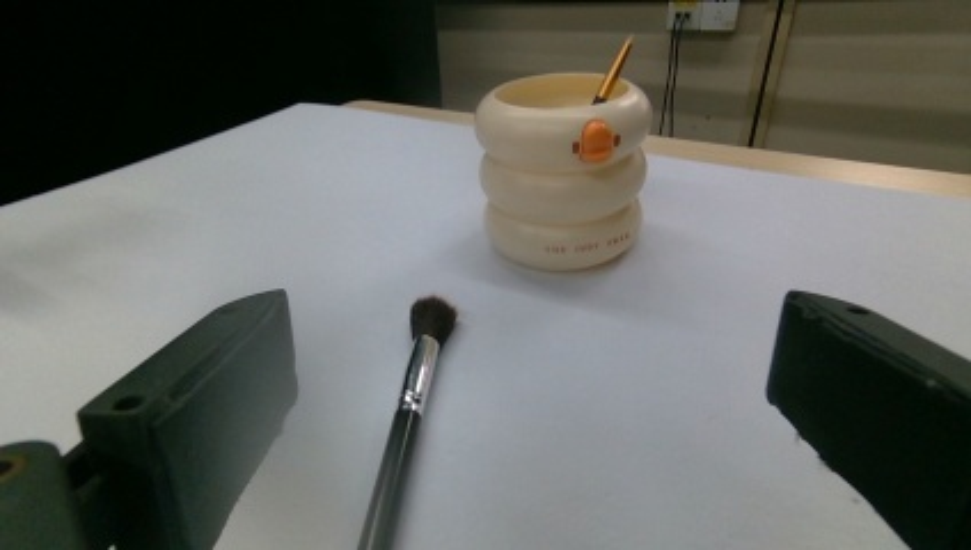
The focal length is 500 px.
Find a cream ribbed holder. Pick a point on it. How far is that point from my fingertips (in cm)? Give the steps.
Where the fingertips would meet: at (524, 303), depth ≈ 11.2 cm
Cream ribbed holder: at (564, 163), depth ≈ 26.5 cm
Forward = object depth − fingertip depth = 26.5 − 11.2 = 15.3 cm
Right of the fingertips ≈ 3.3 cm
Down from the fingertips ≈ -6.5 cm
Total distance = √(forward² + right² + down²) = √(15.3² + 3.3² + (-6.5)²) = 16.9 cm
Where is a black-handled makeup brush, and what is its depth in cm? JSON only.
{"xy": [433, 315], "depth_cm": 26.4}
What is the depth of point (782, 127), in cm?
138.4
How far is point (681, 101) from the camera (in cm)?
147.4
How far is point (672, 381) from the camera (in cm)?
23.2
